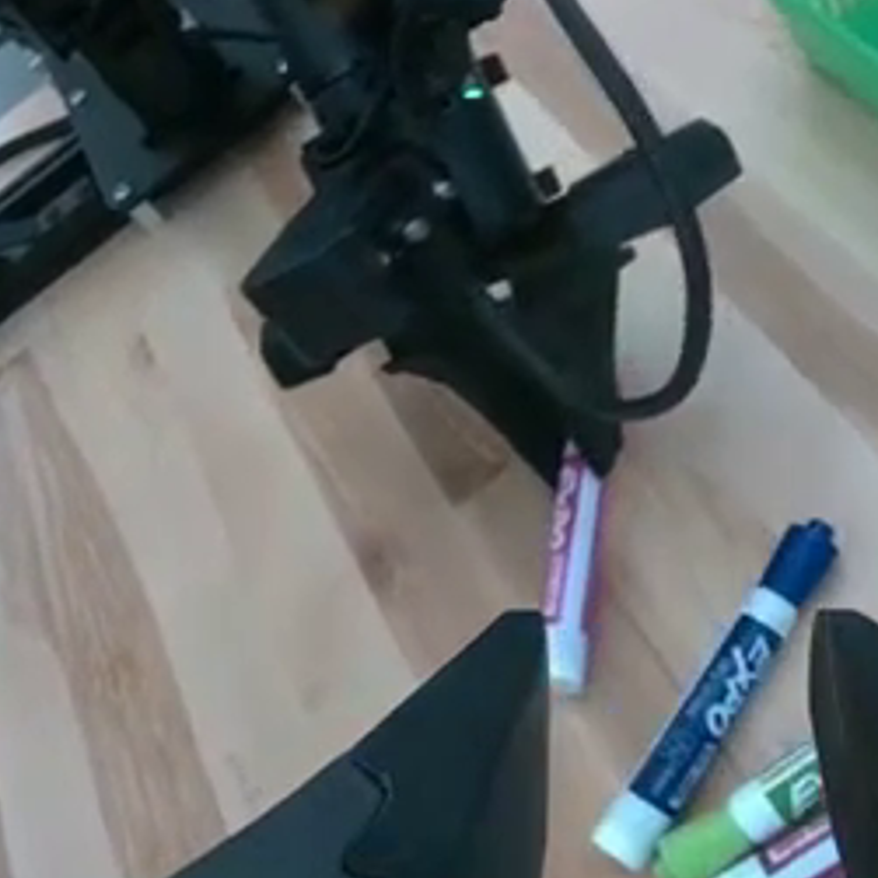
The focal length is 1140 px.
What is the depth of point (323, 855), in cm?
6.2
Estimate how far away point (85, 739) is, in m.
0.45
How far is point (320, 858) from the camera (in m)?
0.06
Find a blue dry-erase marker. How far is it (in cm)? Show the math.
Pixel: (680, 760)
Endpoints: (615, 856), (827, 530)
Span in the image = √((827 − 615)² + (856 − 530)²) = 389 px
True span ≈ 11.9 cm
Depth = focal length × true span / span in the image = 1140 × 11.9 / 389 = 34.9 cm
